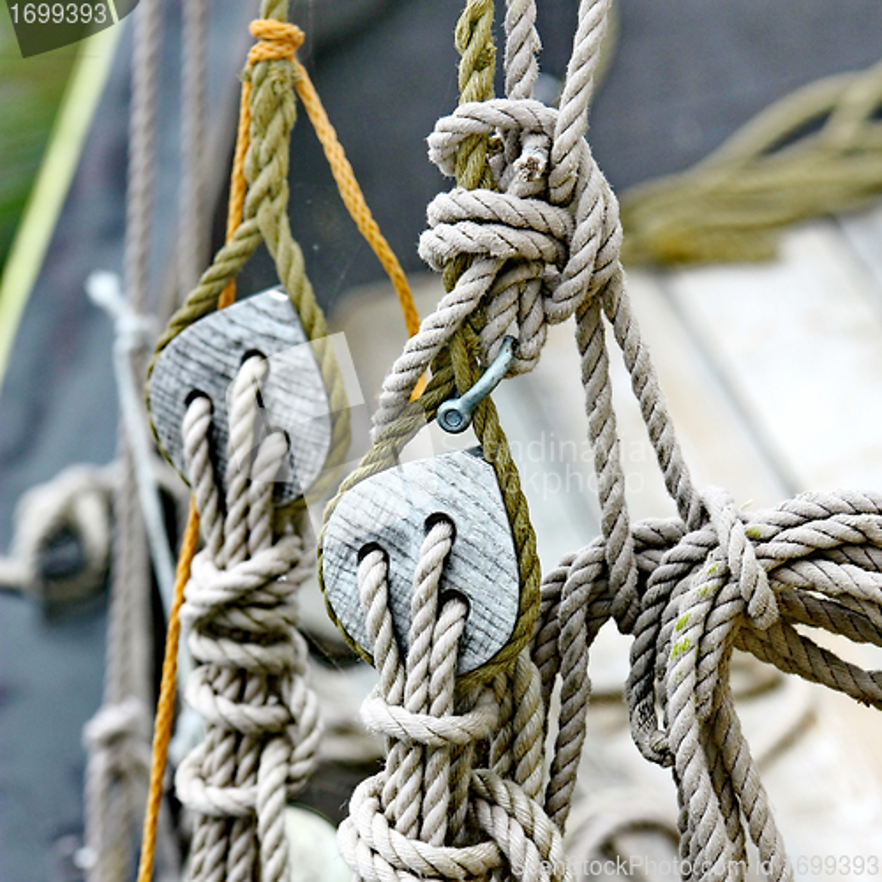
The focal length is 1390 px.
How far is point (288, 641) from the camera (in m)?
0.919
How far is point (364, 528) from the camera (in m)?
0.758
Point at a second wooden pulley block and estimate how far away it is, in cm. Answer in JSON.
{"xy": [276, 392], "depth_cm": 88.6}
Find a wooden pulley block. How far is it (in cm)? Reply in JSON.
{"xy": [403, 538], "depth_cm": 75.1}
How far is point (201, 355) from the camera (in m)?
0.894
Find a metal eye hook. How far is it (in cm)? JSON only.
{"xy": [477, 394], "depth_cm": 74.3}
